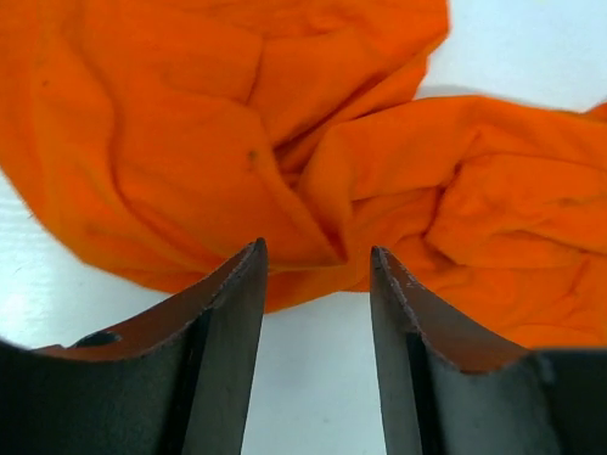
How far past the fingertips, in the pointing direction, is the fabric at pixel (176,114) (cm)? A rough figure will do. Don't use digits.
Answer: ten centimetres
Where is the fabric left-right relative to the gripper fingers, and how far (cm)? A rough figure will do. Don't use digits.
Answer: left: seven centimetres
